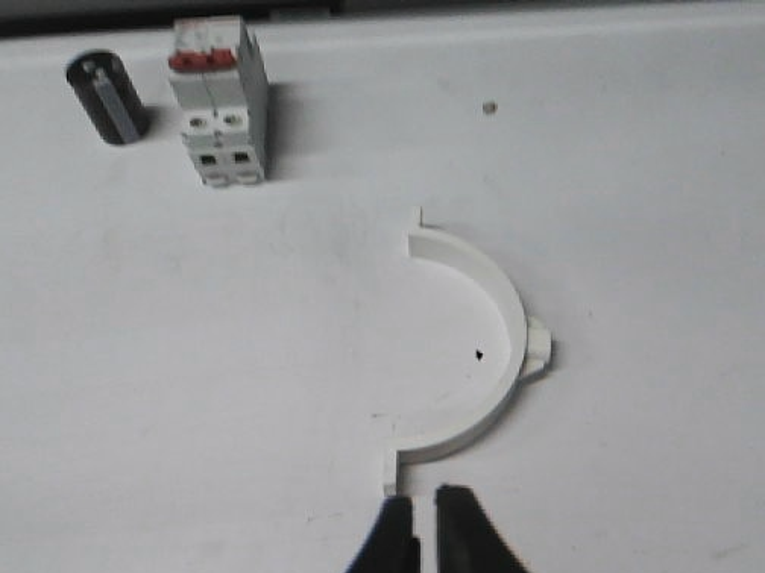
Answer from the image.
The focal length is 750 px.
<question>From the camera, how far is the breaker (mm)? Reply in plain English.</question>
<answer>About 365 mm.</answer>
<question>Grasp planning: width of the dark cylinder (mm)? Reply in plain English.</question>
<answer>Maybe 27 mm.</answer>
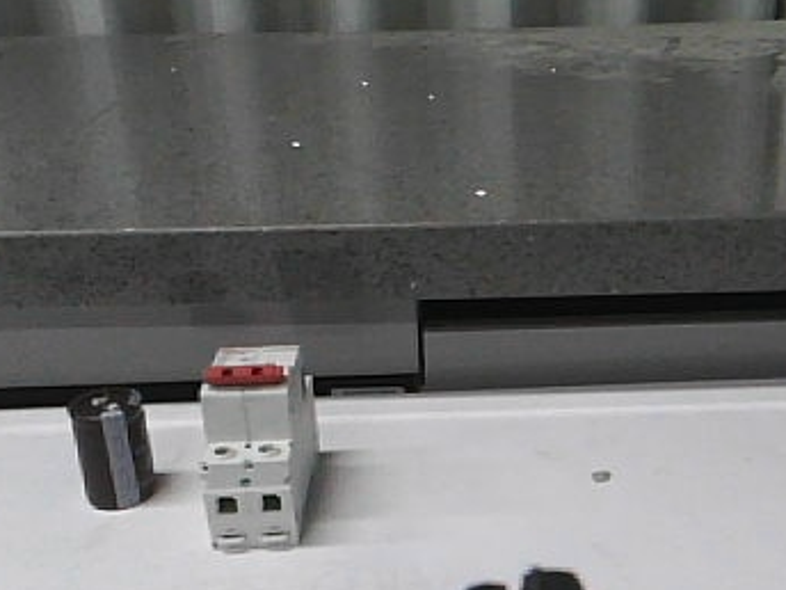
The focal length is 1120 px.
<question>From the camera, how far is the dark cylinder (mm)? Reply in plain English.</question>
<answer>About 467 mm.</answer>
